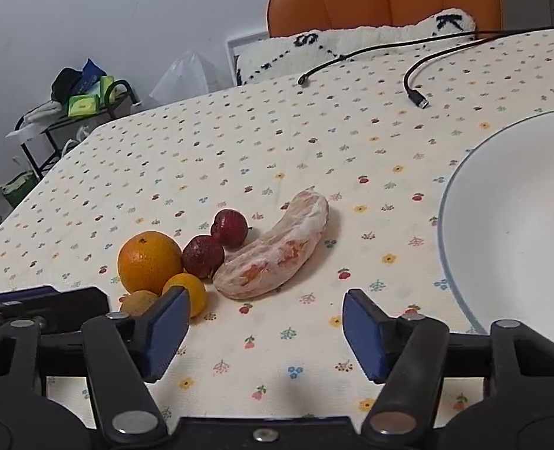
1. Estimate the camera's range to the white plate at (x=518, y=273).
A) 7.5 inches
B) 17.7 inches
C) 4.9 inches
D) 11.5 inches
A
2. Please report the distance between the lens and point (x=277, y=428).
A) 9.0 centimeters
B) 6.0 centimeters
B
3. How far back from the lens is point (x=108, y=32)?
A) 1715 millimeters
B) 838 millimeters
A
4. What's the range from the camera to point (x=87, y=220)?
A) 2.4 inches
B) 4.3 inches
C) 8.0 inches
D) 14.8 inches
D
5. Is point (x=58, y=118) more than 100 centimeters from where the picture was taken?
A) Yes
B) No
A
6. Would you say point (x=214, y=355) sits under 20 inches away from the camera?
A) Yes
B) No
A
